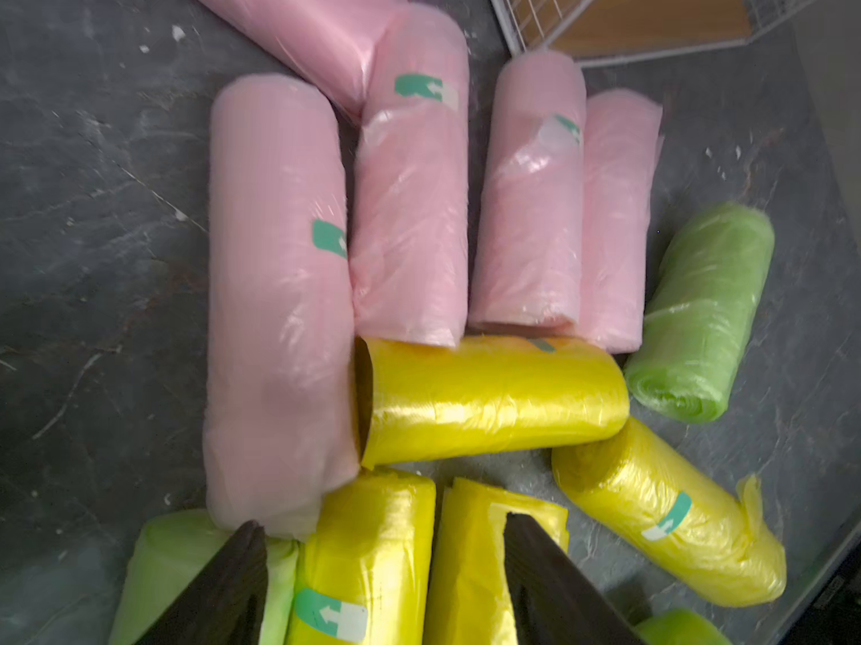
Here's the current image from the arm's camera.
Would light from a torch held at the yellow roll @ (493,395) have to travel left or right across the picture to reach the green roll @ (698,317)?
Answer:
Right.
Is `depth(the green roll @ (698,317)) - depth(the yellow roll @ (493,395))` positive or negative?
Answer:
Positive.
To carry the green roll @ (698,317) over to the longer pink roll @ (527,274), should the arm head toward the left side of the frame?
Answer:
Yes.
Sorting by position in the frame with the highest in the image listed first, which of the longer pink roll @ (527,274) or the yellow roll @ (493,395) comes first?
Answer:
The longer pink roll.
